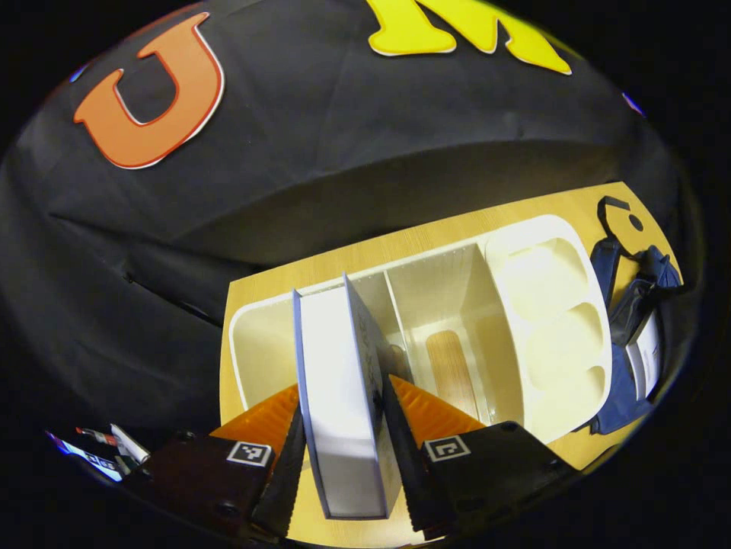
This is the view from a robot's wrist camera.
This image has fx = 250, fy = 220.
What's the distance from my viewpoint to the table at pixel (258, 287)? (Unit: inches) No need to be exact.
19
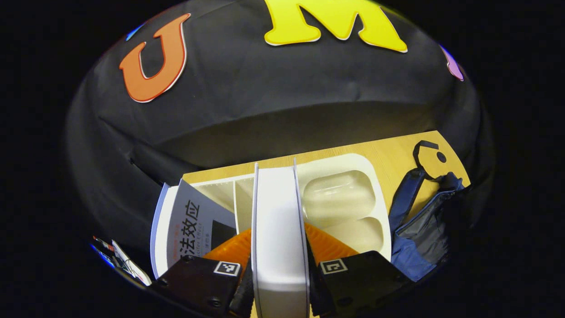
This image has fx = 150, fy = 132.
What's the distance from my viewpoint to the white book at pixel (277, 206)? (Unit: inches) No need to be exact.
5
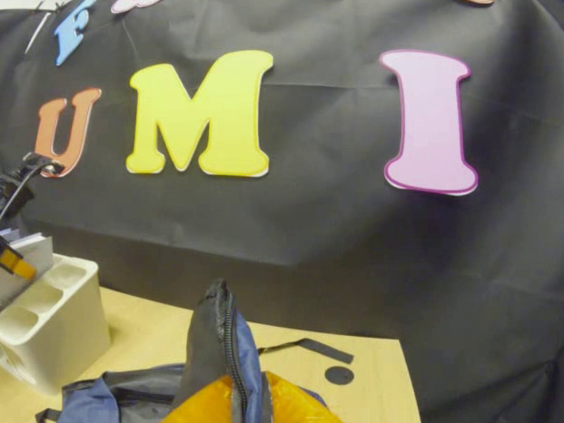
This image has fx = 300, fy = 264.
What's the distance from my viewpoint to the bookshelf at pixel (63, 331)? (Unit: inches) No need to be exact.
13
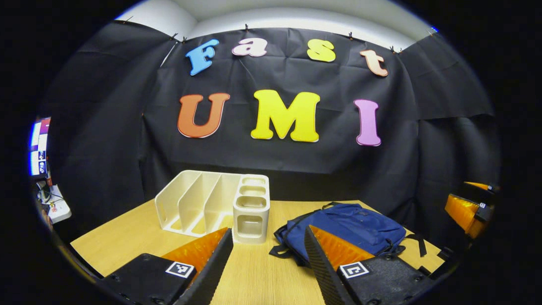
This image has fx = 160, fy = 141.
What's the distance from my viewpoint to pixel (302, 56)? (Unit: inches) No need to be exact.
31
